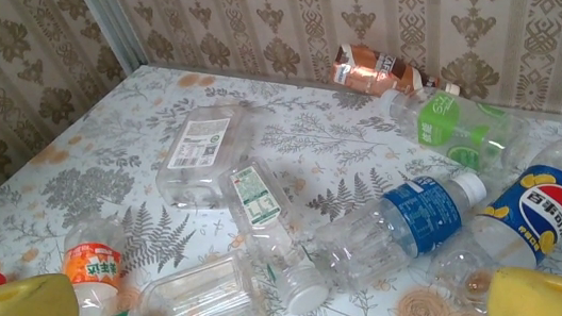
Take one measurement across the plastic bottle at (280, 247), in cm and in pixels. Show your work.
True size ≈ 16.2 cm
Endpoints: (236, 167), (315, 308)
Apparent size = sqrt((315 - 236)^2 + (308 - 167)^2) = 162 px
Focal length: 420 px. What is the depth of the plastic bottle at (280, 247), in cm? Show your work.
Depth = focal length * true size / apparent size = 420 * 16.2 / 162 = 42.0 cm
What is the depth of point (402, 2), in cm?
50.4
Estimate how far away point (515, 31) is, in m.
0.459
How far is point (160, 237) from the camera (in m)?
0.483
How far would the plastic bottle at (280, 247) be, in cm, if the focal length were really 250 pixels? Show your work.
Depth = focal length * true size / apparent size = 250 * 16.2 / 162 = 25.0 cm
